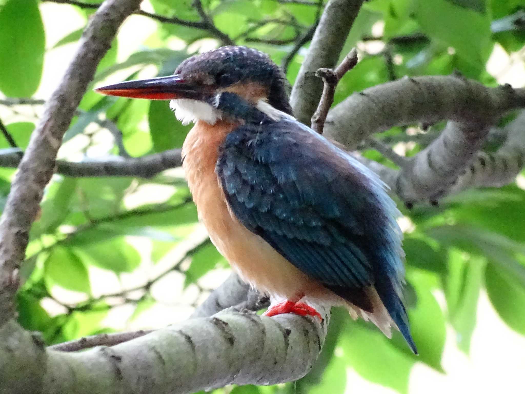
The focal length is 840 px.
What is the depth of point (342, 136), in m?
0.33
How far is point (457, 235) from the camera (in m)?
0.32
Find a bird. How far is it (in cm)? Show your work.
Location: (281, 190)
Opposite edges: (179, 67), (415, 353)
Size in pixels = sqrt((415 - 179)**2 + (353 - 67)**2) = 371 px
Real size ~ 13.3 cm
Depth = focal length * real size / size in pixels = 840 * 13.3 / 371 = 30.1 cm
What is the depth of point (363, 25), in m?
0.34
